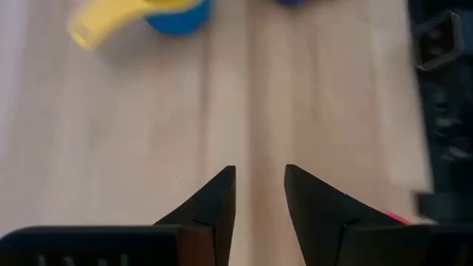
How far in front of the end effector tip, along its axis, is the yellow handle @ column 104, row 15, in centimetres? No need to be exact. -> Looks like 13 centimetres.
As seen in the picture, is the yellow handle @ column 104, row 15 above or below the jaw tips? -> In the picture, the yellow handle @ column 104, row 15 is above the jaw tips.
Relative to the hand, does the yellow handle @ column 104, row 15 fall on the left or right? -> Left!
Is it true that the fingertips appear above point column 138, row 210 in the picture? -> Yes.
